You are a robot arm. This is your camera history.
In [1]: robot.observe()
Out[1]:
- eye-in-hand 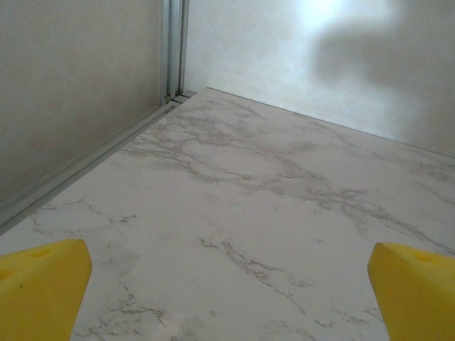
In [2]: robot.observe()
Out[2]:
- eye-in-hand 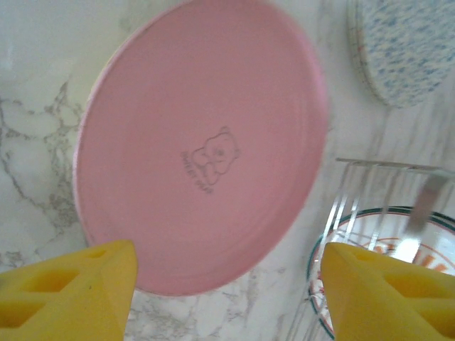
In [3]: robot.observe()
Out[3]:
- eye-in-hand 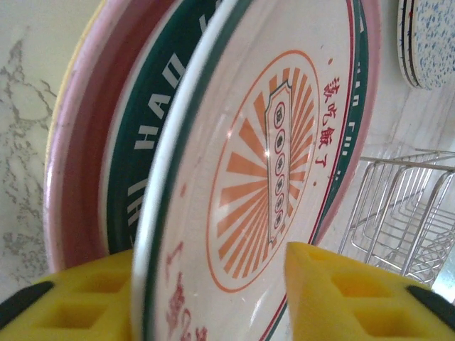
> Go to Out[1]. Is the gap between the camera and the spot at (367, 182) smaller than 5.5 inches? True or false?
False.
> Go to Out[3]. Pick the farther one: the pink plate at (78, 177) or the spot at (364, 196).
The spot at (364, 196).
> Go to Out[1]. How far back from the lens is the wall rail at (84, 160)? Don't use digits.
Thirteen inches.
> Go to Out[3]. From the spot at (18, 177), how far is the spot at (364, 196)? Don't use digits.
Thirteen inches.
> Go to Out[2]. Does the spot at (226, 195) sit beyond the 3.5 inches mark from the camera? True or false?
True.
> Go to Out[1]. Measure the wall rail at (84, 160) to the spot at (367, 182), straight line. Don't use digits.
Fourteen inches.
